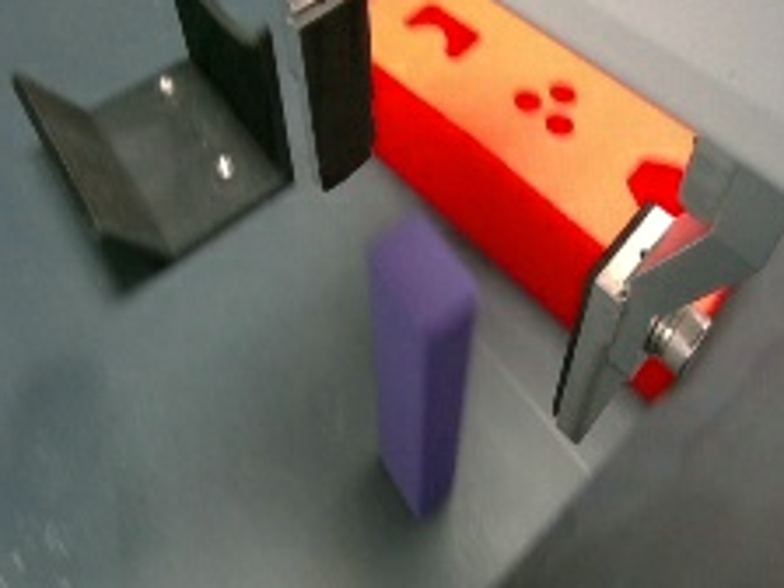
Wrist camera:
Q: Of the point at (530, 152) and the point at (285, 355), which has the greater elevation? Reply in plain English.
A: The point at (530, 152) is higher.
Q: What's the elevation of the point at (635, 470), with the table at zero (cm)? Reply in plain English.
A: Its height is 2.3 centimetres.
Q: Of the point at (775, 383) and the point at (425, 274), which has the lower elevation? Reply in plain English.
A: It's the point at (775, 383).
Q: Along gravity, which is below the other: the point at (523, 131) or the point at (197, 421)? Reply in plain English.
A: The point at (197, 421) is lower.
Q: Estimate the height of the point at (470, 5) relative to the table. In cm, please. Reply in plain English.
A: It's 5.0 centimetres up.
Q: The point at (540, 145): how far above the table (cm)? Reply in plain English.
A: It's 5.0 centimetres up.
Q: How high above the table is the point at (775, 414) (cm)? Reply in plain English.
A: Its height is 5.1 centimetres.
